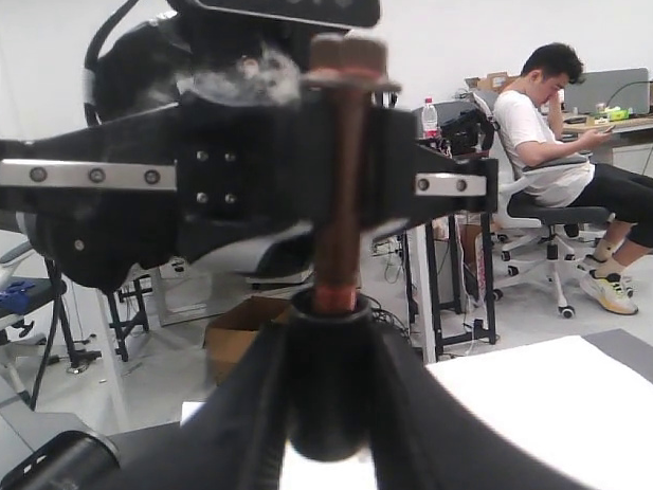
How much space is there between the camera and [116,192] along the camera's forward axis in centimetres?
15.8

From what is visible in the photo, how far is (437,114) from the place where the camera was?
2259 millimetres

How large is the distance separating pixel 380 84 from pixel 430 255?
209.4 cm

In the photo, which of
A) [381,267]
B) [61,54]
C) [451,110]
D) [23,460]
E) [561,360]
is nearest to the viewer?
[23,460]

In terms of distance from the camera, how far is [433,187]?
0.613 feet

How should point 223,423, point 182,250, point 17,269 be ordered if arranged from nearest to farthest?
point 223,423 → point 182,250 → point 17,269

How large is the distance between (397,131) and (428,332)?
6.933ft

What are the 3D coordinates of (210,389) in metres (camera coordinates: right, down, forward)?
(-0.509, 0.632, 2.305)

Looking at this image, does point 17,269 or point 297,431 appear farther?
point 17,269

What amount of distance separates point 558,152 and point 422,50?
1.48 meters

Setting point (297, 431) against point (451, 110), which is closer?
point (297, 431)

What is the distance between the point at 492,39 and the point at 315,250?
12.561 ft

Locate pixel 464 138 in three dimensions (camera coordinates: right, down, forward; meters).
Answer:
(0.568, -0.441, 2.120)

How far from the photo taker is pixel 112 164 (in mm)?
152

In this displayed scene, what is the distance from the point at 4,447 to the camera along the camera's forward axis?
0.40m

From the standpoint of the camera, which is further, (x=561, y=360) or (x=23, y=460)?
(x=561, y=360)

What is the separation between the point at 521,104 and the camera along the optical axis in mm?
2342

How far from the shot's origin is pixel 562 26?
3512 millimetres

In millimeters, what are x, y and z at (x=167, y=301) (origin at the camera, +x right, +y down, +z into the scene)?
(-1031, 363, 3392)

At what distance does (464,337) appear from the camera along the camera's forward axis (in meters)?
2.38

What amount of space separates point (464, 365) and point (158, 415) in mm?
1718

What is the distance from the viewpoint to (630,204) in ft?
7.86

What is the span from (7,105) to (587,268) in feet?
10.56
